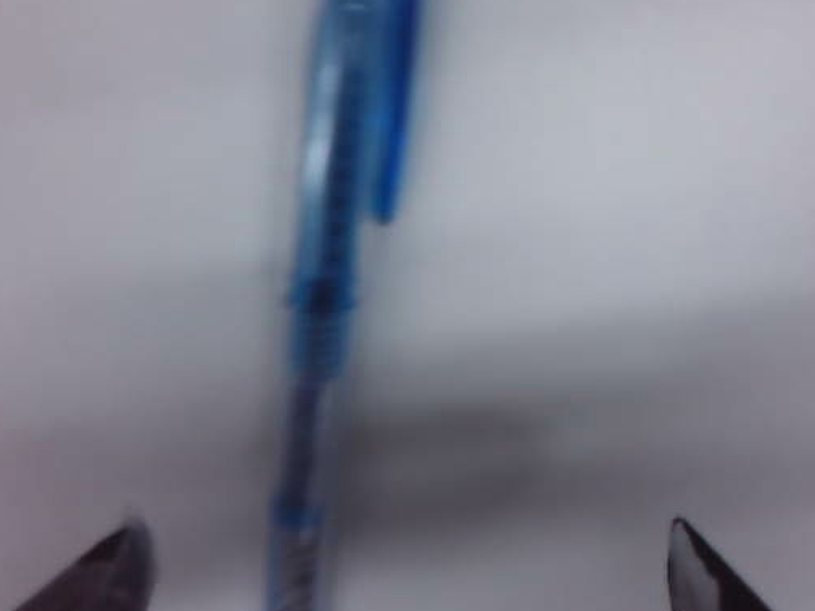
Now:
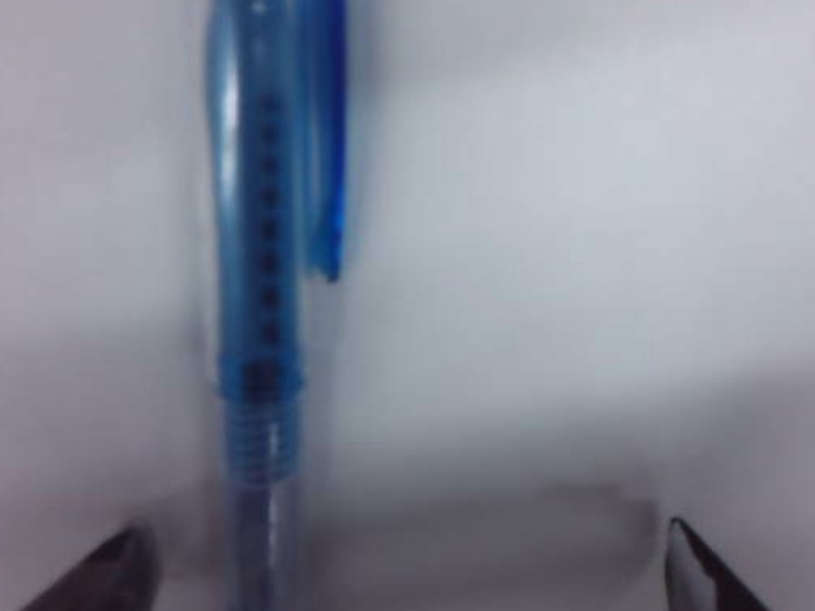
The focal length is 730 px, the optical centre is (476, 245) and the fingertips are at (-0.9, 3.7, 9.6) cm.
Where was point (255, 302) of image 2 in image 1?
[324, 233]
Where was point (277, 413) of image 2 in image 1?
[333, 325]
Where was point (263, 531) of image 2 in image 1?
[310, 422]
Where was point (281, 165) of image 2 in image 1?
[354, 124]
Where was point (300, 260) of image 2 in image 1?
[364, 202]
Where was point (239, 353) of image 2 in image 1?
[308, 274]
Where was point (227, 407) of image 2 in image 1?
[293, 315]
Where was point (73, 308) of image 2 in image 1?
[168, 246]
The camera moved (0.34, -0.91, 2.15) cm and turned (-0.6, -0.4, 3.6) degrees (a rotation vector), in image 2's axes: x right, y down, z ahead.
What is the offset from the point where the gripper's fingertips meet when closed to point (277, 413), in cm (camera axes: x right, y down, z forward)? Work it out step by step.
In image 1: (333, 325)
Lens distortion: small
Corrected for the turn = (333, 325) rotated by (0.6, 0.4, -3.6) degrees = (343, 326)
Shift in y = 326 - 413 = -87 px
Pixels from centre = 326 - 245 = 81 px
Depth = (focal length * move down - pixels from centre * move ahead) / shift = (730 * (-0.91) - 81 * 2.15) / (-87) = (-664.3 - 174.15) / (-87) = -838.45 / (-87) = 9.6 cm
Right of the camera = (x - centre x) * depth / focal length = (277 - 476) * 9.6 / 730 = -2.6 cm
Down from the camera = (y - centre y) * depth / focal length = (413 - 245) * 9.6 / 730 = 2.2 cm
From the fingertips = (right, down, depth) - fingertips = (-2.6, 2.2, 9.6) - (-0.9, 3.7, 9.6) = (-1.7, -1.5, 0.0) cm
Between the fingers? maybe
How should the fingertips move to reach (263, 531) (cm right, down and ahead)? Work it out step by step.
In image 1: (310, 422)
Lens distortion: small
Corrected for the turn = (310, 422) rotated by (0.6, 0.4, -3.6) degrees = (327, 424)
Shift in y = 424 - 531 = -107 px
Pixels from centre = 424 - 245 = 179 px
Depth = (focal length * move down - pixels from centre * move ahead) / shift = (730 * (-0.91) - 179 * 2.15) / (-107) = (-664.3 - 384.85) / (-107) = -1049.15 / (-107) = 9.8 cm
Right of the camera = (x - centre x) * depth / focal length = (263 - 476) * 9.8 / 730 = -2.9 cm
Down from the camera = (y - centre y) * depth / focal length = (531 - 245) * 9.8 / 730 = 3.8 cm
From the fingertips = (right, down, depth) - fingertips = (-2.9, 3.8, 9.8) - (-0.9, 3.7, 9.6) = (-2.0, 0.1, 0.2) cm
Between the fingers? yes
